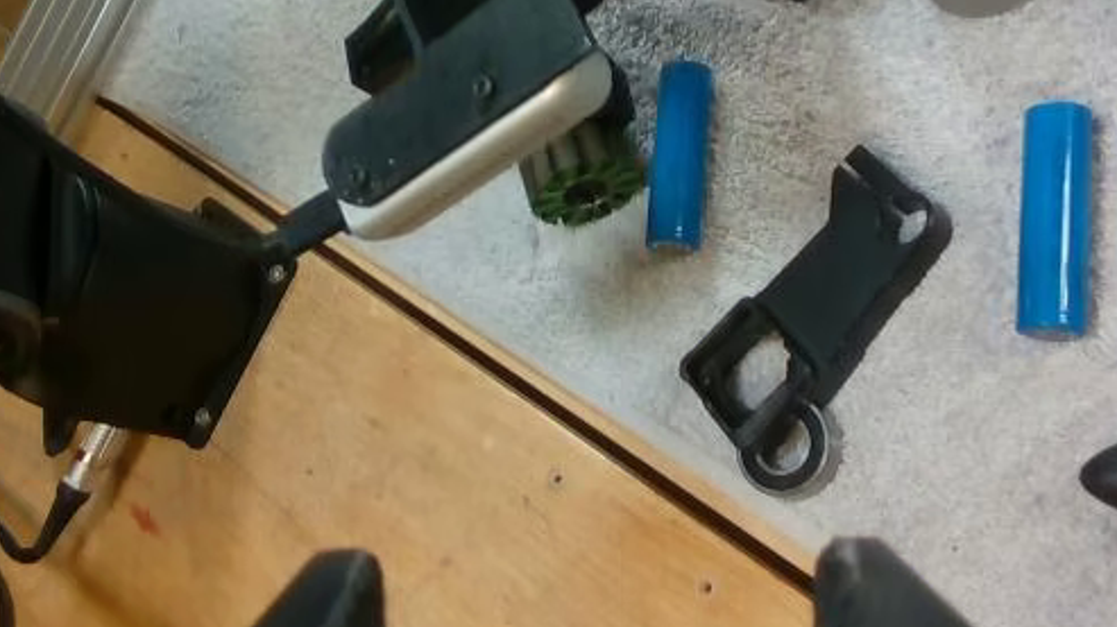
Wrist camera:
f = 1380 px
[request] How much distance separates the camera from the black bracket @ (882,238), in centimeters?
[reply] 41.4 centimeters
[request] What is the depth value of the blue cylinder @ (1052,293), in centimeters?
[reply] 37.4 centimeters
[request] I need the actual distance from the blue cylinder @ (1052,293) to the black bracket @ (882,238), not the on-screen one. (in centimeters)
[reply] 5.5 centimeters
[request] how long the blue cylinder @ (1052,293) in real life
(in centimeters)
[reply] 6.6 centimeters
